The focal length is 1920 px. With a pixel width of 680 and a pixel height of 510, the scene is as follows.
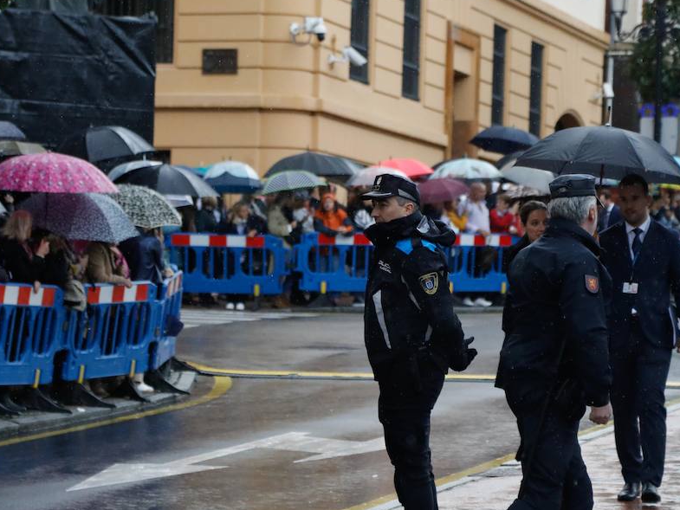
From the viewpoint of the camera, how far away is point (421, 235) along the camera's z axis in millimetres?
8328

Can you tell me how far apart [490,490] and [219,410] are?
16.0 feet

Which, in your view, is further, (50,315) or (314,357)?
(314,357)

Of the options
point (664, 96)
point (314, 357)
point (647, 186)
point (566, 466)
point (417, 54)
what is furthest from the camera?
point (664, 96)

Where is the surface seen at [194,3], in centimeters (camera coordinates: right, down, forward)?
(-234, -405, 3095)

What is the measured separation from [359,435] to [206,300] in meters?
12.8

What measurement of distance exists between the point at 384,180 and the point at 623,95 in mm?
43275

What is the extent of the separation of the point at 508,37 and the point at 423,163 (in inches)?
292

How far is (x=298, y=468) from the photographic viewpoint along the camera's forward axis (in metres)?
12.9

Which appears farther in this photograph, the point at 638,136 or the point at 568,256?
the point at 638,136

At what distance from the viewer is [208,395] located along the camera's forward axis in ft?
56.8

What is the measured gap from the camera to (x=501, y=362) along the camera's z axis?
26.9 ft

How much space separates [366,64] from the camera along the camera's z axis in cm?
3325

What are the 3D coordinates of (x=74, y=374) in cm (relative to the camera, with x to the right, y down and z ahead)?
(-223, 100, 1602)

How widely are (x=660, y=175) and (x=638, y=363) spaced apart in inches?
48.4

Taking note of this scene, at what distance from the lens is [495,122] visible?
130 feet

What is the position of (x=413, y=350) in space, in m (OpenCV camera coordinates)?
(0.32, 0.41, 8.27)

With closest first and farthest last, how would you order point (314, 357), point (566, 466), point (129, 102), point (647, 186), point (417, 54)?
point (566, 466) → point (647, 186) → point (314, 357) → point (129, 102) → point (417, 54)

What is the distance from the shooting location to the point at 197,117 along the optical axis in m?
30.6

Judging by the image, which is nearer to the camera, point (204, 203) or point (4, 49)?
point (4, 49)

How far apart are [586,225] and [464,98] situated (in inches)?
1199

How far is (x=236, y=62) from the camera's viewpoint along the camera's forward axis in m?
30.6

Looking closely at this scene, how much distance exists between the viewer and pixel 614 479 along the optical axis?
1224cm
